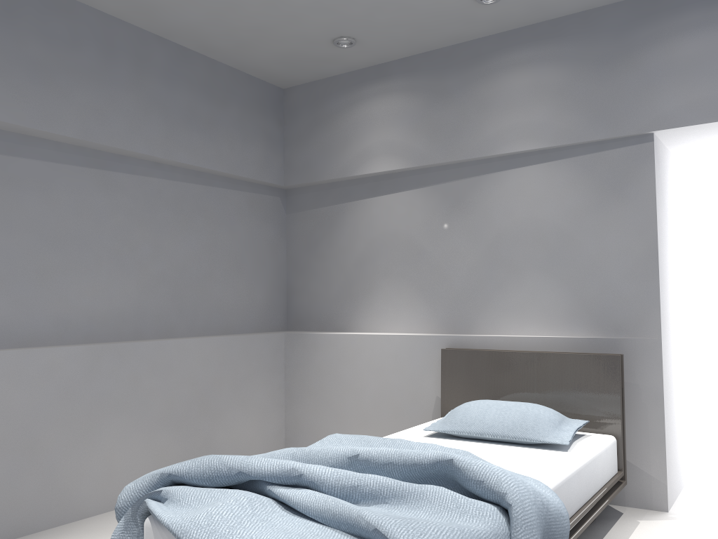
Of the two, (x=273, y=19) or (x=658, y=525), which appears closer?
(x=658, y=525)

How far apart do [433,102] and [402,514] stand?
285 cm

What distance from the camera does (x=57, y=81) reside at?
324cm

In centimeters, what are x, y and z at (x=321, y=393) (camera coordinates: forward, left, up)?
(428, 26, -85)

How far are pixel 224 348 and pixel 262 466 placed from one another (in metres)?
2.05

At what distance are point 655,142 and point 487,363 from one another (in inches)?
60.0

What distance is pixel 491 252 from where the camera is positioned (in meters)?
3.85

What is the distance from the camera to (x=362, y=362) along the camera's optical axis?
4.13m

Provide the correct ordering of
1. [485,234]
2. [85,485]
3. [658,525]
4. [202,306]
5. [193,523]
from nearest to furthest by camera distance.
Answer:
[193,523] → [658,525] → [85,485] → [485,234] → [202,306]

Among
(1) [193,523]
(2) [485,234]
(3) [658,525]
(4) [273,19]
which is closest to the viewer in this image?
(1) [193,523]

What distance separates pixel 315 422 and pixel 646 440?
2078mm

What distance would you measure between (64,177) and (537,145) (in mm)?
2676

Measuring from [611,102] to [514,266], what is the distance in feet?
3.48

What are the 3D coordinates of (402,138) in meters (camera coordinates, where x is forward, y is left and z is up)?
(4.16, -0.29, 0.88)

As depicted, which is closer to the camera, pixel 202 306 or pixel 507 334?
pixel 507 334

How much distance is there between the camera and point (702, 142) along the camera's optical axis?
357cm

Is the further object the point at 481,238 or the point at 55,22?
the point at 481,238

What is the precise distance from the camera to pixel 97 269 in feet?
11.6

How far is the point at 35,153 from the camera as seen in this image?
326 centimetres

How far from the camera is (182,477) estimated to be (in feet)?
6.91

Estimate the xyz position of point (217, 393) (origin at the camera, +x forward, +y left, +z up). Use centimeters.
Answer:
(396, 90, -79)

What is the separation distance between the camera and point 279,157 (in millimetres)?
4692

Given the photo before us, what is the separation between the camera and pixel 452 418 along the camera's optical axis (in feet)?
10.3
